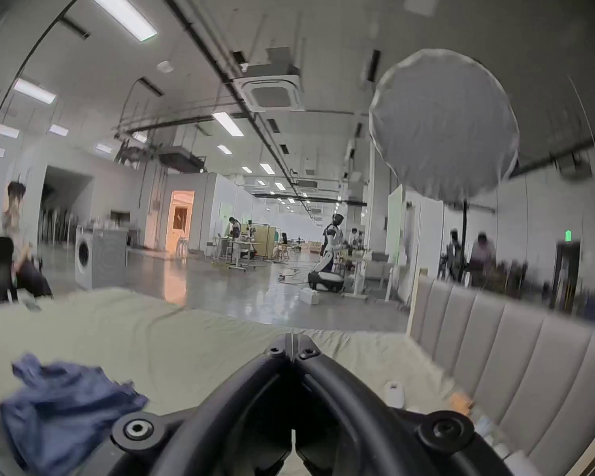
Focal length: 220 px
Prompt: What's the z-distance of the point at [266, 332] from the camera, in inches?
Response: roughly 38.5 in

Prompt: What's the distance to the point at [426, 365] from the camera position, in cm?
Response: roughly 65.8 cm

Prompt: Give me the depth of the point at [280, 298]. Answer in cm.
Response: roughly 309.2 cm

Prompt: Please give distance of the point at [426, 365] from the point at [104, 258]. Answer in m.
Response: roughly 3.224 m

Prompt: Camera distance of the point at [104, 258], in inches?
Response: roughly 82.9 in

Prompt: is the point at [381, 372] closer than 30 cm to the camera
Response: no

